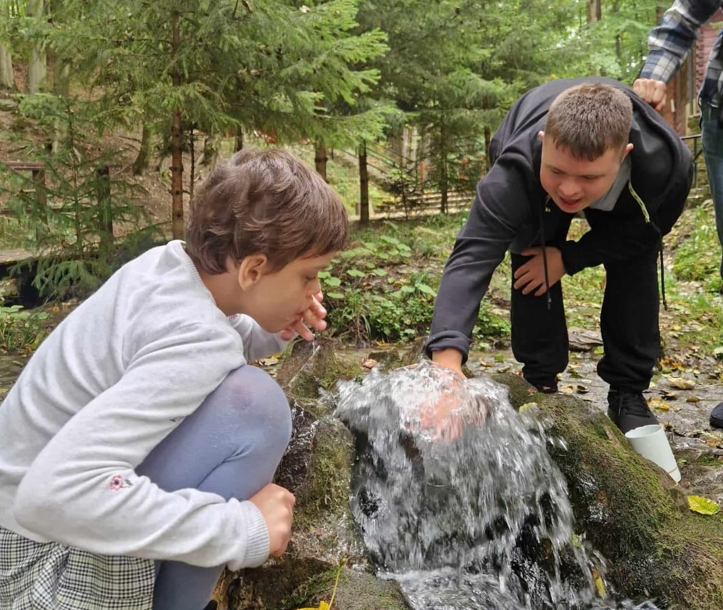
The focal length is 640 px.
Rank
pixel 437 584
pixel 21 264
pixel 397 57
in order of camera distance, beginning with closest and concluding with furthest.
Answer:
pixel 437 584
pixel 21 264
pixel 397 57

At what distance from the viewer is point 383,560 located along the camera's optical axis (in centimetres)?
197

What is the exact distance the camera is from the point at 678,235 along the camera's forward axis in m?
9.45

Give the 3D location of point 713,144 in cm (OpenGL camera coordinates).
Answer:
(159, 73, -291)

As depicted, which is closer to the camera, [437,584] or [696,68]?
[437,584]

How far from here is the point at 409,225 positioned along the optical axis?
33.9 feet

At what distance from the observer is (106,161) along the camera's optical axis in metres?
4.75

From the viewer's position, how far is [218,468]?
50.1 inches

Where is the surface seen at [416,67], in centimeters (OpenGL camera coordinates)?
(76, 329, -889)

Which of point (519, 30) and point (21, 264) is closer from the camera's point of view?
point (21, 264)

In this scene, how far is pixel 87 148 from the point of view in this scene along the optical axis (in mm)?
5371

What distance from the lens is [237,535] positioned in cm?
119

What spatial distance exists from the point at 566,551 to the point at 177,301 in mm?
1360

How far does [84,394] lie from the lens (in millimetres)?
1222

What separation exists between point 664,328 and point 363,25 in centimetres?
550

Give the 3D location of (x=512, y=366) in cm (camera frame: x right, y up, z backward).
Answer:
(101, -41, -429)

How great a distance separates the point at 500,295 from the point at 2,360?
4208mm

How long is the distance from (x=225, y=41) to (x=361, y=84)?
44.4 inches

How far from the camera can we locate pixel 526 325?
288 centimetres

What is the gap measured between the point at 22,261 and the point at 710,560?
479cm

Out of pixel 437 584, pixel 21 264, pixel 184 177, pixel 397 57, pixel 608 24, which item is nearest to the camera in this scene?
pixel 437 584

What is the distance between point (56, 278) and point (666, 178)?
4.07m

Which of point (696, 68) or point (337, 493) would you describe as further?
point (696, 68)
